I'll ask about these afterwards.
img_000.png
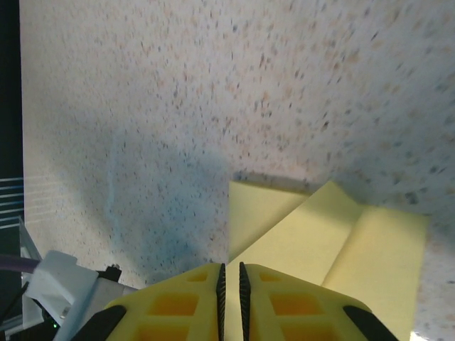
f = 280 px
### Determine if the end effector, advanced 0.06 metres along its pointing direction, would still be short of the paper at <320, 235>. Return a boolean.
False

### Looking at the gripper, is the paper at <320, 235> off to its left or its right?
Right for the paper at <320, 235>.

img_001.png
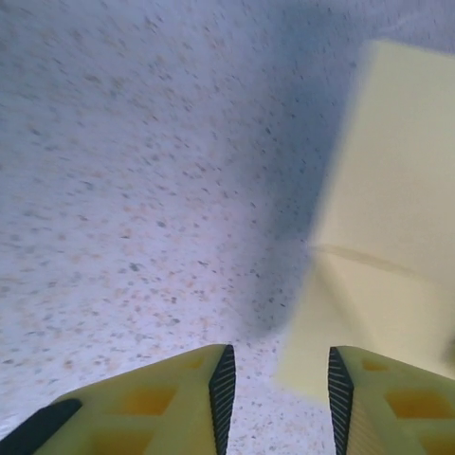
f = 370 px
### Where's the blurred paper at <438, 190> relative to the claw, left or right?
For the blurred paper at <438, 190>, it's right.

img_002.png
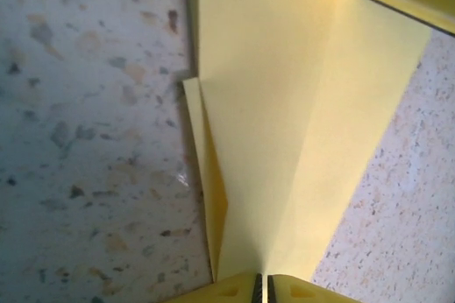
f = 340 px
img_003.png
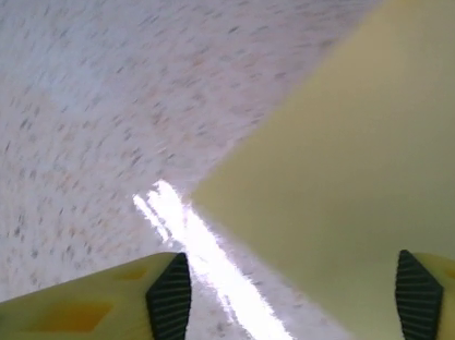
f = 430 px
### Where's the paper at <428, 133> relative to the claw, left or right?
Pretty sure it's right.

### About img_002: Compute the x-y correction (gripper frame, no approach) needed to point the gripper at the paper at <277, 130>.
0.003 metres to the right and 0.042 metres up, then it's aligned.

